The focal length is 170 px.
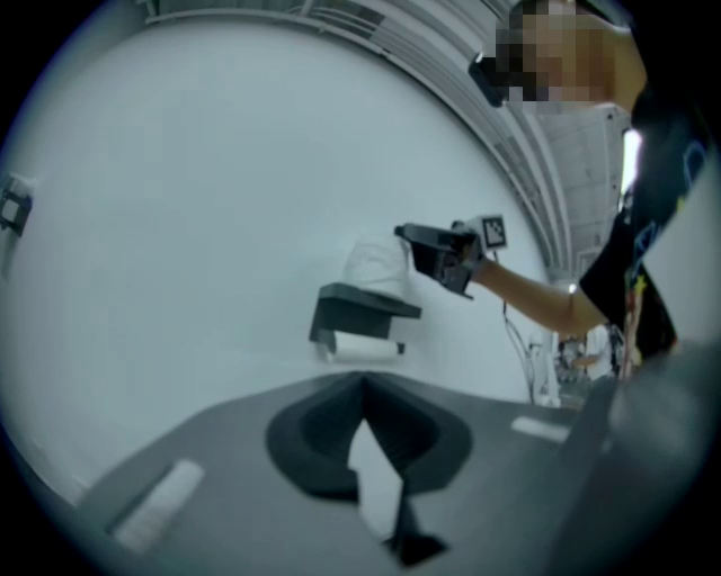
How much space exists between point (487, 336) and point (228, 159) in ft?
3.217

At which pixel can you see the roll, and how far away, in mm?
(377, 264), 252 mm

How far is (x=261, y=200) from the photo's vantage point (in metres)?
0.267

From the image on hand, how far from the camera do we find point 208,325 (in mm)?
210

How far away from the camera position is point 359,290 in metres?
0.235

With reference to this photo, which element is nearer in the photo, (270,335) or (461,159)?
(270,335)

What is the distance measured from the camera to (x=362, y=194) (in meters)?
0.374

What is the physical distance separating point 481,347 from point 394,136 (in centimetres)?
84.5

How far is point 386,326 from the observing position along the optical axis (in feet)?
1.191

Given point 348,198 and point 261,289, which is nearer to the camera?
point 261,289

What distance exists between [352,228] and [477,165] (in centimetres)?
111.1

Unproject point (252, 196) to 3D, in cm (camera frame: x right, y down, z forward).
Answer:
(-20.1, -16.8, 26.0)

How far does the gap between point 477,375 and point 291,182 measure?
851 mm

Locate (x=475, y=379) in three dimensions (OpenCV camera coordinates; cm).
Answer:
(44.4, 36.2, 54.3)

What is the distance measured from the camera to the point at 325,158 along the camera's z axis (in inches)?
13.26

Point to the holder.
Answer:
[362, 306]

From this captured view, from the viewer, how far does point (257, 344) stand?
0.242 meters

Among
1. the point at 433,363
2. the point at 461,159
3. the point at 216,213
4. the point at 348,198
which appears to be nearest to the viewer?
the point at 216,213

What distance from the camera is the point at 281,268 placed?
10.79 inches
